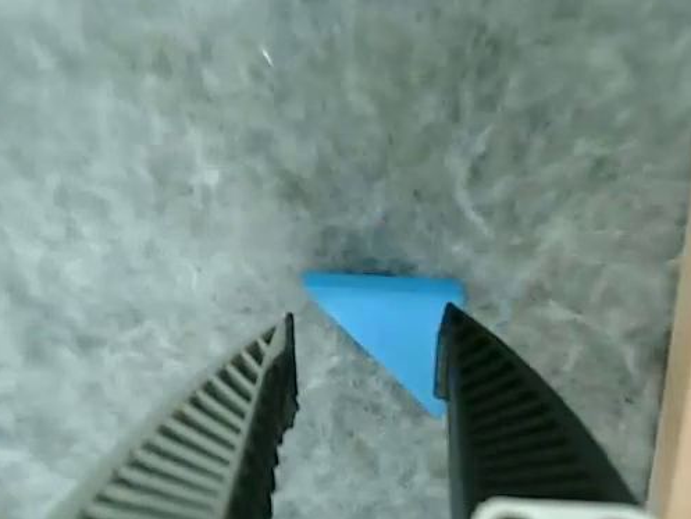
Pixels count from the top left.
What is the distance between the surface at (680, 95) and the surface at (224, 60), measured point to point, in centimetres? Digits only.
9.4

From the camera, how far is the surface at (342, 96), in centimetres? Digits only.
12.9

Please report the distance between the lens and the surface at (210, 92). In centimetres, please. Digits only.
12.9

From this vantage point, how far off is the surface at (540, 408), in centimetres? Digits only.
9.7

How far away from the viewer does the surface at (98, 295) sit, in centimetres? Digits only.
14.6

